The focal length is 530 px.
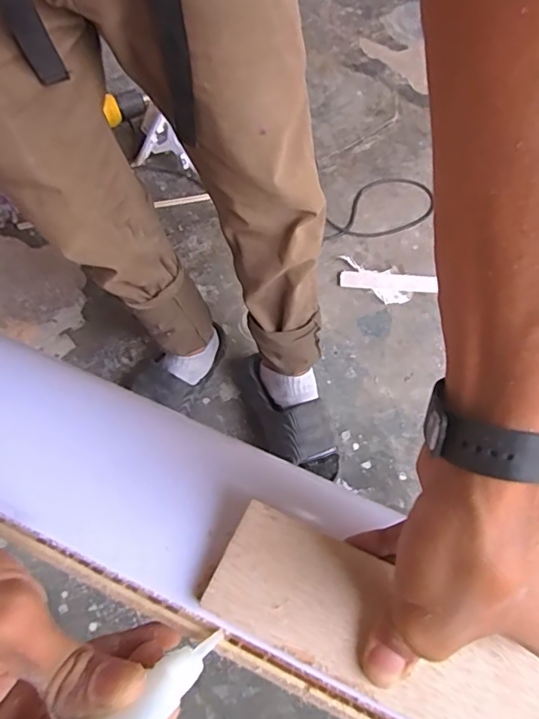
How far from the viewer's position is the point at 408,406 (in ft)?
3.226

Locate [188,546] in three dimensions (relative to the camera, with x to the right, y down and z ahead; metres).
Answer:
(-0.040, 0.094, 0.266)

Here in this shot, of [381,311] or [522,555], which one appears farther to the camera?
[381,311]

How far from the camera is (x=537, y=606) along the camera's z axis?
0.177 meters

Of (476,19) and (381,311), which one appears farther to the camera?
(381,311)

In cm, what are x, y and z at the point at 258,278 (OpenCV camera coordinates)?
(-1.4, -10.4, 69.3)

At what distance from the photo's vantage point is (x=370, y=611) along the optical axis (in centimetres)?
23.4

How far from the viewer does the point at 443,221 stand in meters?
0.185

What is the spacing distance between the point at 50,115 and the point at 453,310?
0.473 m

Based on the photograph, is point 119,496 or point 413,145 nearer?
point 119,496

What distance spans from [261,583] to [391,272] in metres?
0.954

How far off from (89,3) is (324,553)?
462 millimetres

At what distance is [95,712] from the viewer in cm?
19.6

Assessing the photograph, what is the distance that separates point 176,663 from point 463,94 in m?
0.237

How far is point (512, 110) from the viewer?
15.3 cm

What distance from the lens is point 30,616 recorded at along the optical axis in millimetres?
204

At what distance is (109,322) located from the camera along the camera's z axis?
42.46 inches

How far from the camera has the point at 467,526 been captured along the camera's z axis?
17.0 centimetres

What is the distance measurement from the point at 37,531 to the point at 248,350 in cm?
79.3

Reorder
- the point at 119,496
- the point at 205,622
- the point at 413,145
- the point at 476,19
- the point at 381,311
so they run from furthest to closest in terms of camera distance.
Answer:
the point at 413,145, the point at 381,311, the point at 119,496, the point at 205,622, the point at 476,19

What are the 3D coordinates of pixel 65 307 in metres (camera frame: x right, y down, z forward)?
(-0.411, -0.104, 1.102)

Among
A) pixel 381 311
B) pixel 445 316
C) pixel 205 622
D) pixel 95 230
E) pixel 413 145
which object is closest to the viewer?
pixel 445 316

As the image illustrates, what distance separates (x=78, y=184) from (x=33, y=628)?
1.561ft
